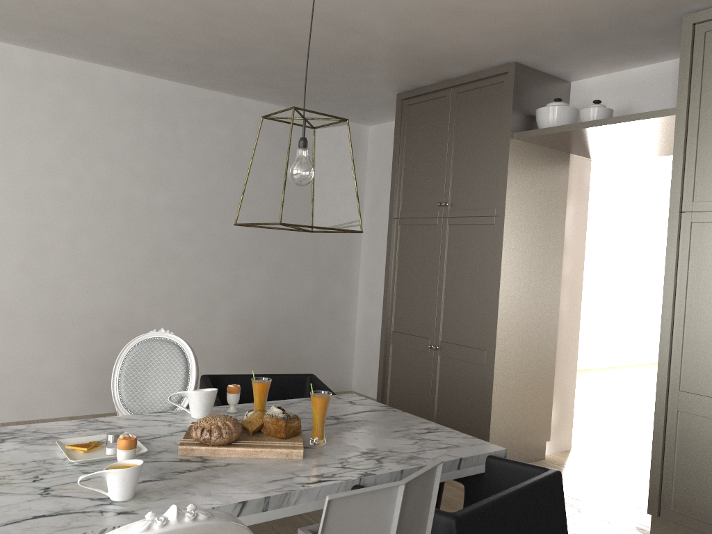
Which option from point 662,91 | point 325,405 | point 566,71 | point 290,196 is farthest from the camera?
point 290,196

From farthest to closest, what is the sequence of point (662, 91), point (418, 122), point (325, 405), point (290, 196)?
point (290, 196) → point (418, 122) → point (662, 91) → point (325, 405)

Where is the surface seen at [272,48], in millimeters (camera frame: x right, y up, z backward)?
(-487, 1272, -3586)

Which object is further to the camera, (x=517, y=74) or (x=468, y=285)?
(x=468, y=285)

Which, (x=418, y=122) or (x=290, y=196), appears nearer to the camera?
(x=418, y=122)

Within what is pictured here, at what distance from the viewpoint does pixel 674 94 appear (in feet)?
10.9

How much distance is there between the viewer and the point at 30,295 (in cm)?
396

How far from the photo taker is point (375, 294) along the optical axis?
17.5 ft

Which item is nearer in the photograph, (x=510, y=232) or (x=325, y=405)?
(x=325, y=405)

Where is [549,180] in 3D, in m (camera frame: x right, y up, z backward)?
(1.18, 0.53, -3.77)

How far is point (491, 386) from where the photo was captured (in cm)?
356

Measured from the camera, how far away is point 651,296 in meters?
8.56

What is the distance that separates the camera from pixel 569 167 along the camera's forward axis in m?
3.98

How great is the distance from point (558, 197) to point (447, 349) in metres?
1.18

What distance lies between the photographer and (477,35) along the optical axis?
3.17 metres

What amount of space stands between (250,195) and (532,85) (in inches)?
90.1

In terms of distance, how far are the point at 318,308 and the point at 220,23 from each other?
2.64 m

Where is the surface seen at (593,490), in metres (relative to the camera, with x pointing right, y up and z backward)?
(1.30, -1.23, -3.38)

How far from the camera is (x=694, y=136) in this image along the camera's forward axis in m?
2.73

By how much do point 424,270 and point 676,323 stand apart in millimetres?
1682

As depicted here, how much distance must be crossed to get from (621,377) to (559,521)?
236 inches

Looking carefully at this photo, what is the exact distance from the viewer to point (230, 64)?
3.95 m

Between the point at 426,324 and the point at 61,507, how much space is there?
9.56ft
